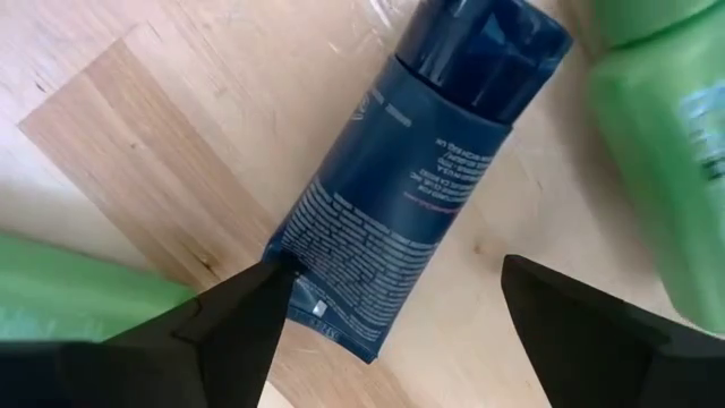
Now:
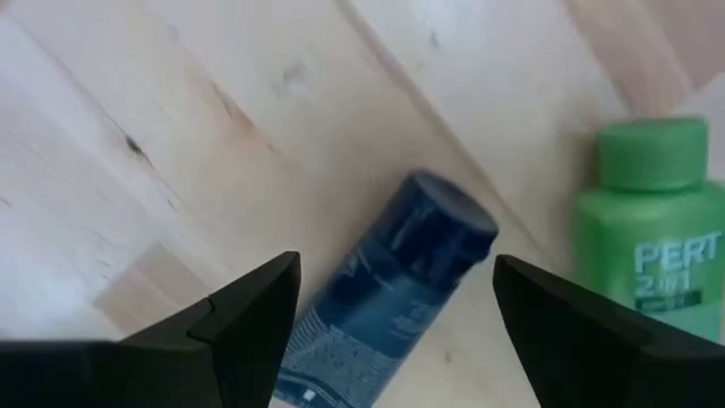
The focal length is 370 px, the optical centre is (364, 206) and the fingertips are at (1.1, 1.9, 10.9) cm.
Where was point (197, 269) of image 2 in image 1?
[170, 84]
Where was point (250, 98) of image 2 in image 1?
out of view
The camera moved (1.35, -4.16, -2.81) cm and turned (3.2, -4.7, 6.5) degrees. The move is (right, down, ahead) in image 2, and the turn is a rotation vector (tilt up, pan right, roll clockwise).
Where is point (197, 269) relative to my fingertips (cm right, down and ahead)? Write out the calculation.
In image 1: (170, 84)
Lens distortion: small
Corrected for the turn = (170, 84) rotated by (-3.2, 4.7, -6.5) degrees = (199, 130)
Shift in y = 130 - 269 = -139 px
Pixels from centre = 130 - 206 = -76 px
Depth = (focal length * move down - pixels from centre * move ahead) / shift = (370 * (-4.16) - (-76) * (-2.81)) / (-139) = (-1539.2 - 213.56) / (-139) = -1752.76 / (-139) = 12.6 cm
Right of the camera = (x - centre x) * depth / focal length = (197 - 364) * 12.6 / 370 = -5.7 cm
Down from the camera = (y - centre y) * depth / focal length = (269 - 206) * 12.6 / 370 = 2.1 cm
Offset = (right, down, depth) - fingertips = (-5.7, 2.1, 12.6) - (1.1, 1.9, 10.9) = (-6.8, 0.2, 1.7) cm
Between the fingers? no
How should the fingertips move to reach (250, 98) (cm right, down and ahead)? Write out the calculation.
In image 1: out of view, so can't triangulate
Depth ~ 10.9 cm
Right of the camera = (x - centre x) * depth / focal length = (250 - 364) * 10.9 / 370 = -3.4 cm
Down from the camera = (y - centre y) * depth / focal length = (98 - 206) * 10.9 / 370 = -3.2 cm
Offset = (right, down, depth) - fingertips = (-3.4, -3.2, 10.9) - (1.1, 1.9, 10.9) = (-4.5, -5.1, 0.0) cm
Between the fingers? no
